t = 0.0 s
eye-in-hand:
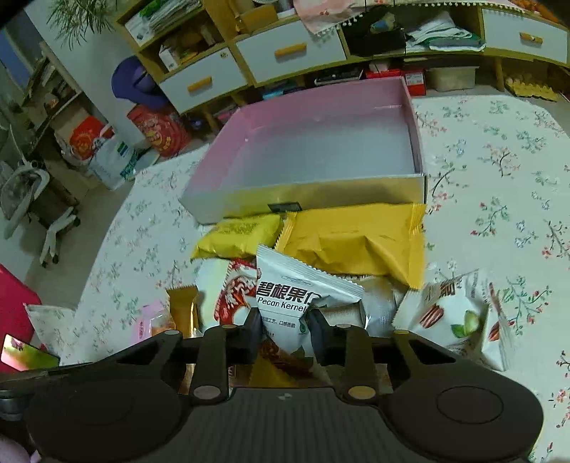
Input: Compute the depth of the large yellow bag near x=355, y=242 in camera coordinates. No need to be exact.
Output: Around 17 cm.
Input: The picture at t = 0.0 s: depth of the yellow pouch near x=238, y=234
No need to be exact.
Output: Around 23 cm.
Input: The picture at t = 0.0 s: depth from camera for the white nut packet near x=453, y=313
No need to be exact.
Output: Around 11 cm.
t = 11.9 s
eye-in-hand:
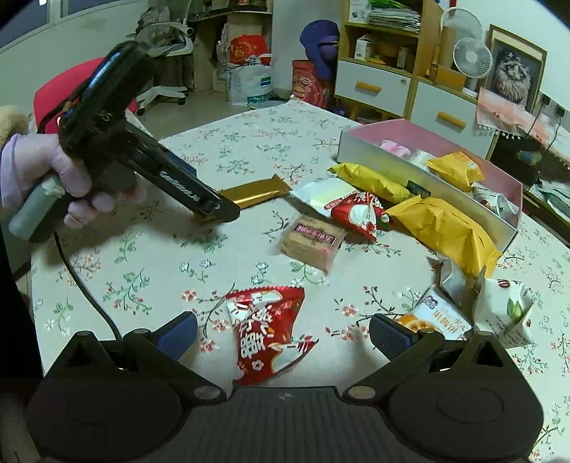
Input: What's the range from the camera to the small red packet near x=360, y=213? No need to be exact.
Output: Around 22 cm.
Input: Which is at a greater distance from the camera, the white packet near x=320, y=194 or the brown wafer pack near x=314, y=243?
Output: The white packet.
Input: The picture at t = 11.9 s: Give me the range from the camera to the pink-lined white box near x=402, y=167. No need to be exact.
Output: Around 27 cm.
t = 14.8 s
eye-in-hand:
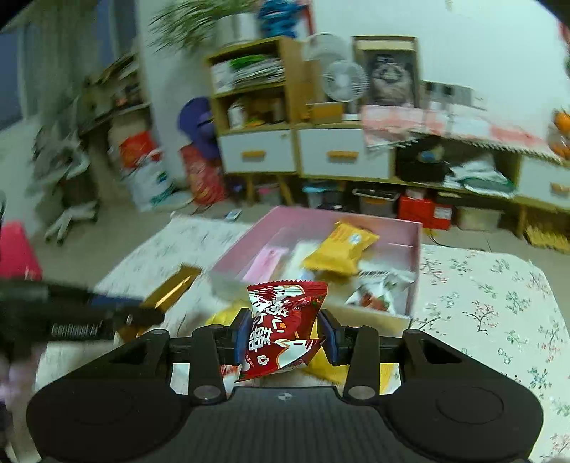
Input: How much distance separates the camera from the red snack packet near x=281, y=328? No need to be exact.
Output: Around 13 cm.
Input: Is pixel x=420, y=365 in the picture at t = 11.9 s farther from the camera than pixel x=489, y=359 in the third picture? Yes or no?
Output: No.
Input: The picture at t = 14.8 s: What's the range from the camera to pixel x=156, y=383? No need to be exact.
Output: Around 5 cm.
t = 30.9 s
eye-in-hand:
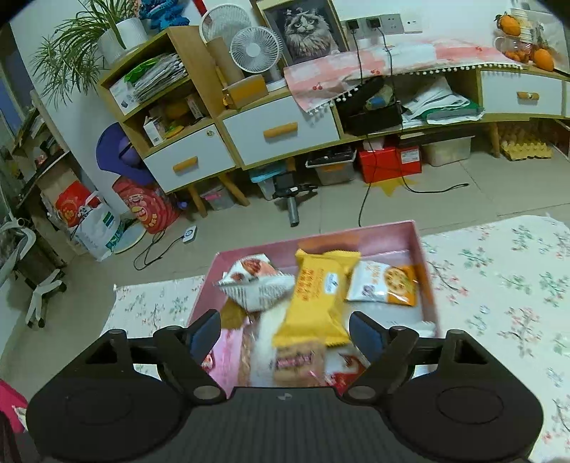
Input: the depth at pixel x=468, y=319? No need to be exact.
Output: Around 21 cm.
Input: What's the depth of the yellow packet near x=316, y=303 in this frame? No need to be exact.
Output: Around 24 cm.
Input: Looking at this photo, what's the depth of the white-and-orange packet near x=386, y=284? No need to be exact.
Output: Around 25 cm.
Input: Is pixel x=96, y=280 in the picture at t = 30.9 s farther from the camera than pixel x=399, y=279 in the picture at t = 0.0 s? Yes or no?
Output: Yes.
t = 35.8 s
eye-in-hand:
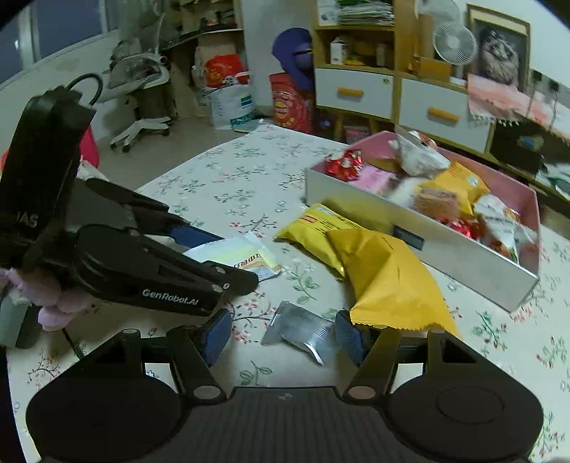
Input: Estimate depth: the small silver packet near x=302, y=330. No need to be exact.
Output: Around 18 cm.
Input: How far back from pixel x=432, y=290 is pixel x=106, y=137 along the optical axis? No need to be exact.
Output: Around 169 cm.
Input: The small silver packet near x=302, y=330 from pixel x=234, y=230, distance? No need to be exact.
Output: Around 14 cm.
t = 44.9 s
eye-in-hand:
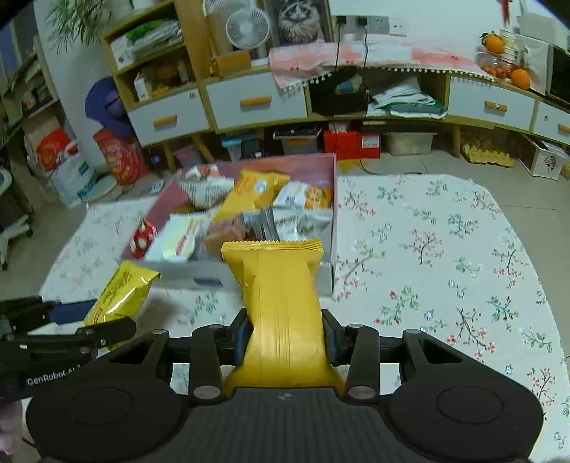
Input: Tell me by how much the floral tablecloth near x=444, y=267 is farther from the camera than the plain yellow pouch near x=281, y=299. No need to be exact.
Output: Around 12 cm.
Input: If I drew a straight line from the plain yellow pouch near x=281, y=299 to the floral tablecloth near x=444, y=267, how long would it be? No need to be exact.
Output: Around 21 cm.
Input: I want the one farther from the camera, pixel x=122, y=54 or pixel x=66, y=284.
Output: Pixel x=122, y=54.
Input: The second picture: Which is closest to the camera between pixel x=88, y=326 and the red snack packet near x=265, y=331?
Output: The red snack packet near x=265, y=331.
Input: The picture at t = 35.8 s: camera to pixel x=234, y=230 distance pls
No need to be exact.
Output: Around 28 cm.
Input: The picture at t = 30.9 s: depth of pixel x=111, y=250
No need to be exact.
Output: Around 138 cm.
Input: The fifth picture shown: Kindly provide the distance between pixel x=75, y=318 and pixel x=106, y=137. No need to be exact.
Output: Around 242 cm.
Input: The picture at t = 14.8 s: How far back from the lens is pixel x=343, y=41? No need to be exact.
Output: Around 87 cm.
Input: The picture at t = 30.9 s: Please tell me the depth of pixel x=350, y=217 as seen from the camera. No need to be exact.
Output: Around 85 cm.
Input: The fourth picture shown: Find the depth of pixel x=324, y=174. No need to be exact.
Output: Around 97 cm.
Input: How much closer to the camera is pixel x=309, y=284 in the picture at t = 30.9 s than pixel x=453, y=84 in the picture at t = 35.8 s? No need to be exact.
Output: 39 cm.
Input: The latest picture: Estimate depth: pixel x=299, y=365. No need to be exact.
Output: Around 10 cm.
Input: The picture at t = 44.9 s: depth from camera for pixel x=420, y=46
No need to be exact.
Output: Around 69 cm.
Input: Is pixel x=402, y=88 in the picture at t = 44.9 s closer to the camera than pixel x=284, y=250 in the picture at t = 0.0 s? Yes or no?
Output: No.
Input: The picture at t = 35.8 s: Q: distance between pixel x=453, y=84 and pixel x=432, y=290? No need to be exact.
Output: Around 93 cm.
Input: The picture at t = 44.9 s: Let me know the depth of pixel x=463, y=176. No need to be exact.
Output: Around 85 cm.
